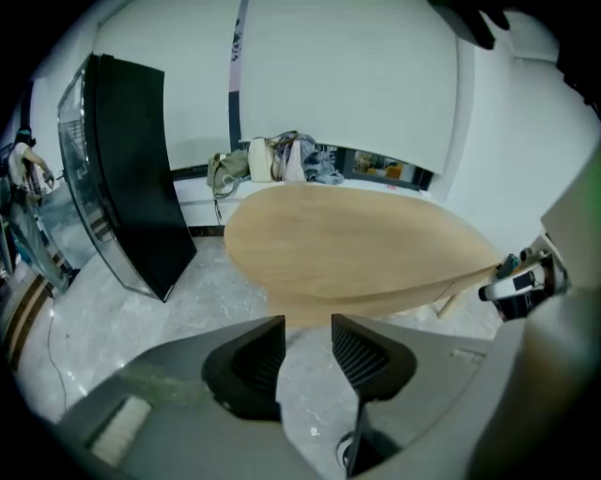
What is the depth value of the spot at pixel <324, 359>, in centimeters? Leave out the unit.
42.1
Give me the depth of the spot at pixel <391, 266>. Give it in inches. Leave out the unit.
7.6
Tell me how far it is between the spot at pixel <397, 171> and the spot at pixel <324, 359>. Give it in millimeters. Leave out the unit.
2799
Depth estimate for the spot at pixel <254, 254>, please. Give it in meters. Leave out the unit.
0.195
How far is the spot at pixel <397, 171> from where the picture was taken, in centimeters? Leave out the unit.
203.5
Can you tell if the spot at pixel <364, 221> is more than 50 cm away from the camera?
No.
